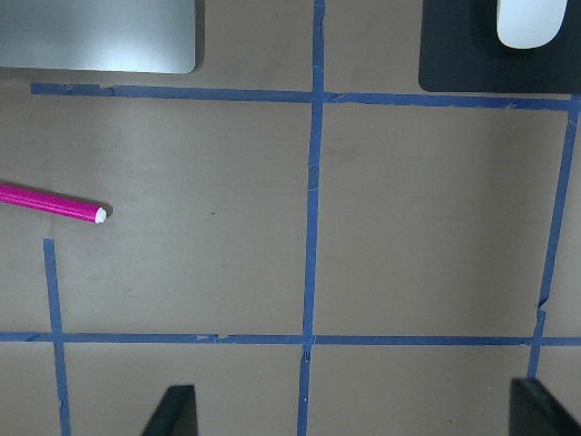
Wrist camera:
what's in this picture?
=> a view of a grey-beige surface divided up by blue lines, with a magenta stick-like object on the left, a silver panel at the top left, a white rounded object on a black mat at the top right, and dark gripper tips at the bottom.
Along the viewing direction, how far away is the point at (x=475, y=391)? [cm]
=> 53.9 cm.
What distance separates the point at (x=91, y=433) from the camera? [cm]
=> 55.0 cm.
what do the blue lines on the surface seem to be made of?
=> they look like strips of thin blue tape.
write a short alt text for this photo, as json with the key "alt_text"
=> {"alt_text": "a tabletop marked with a grid of blue lines, with a bright pink stick on the left and parts of other items along the top edge"}
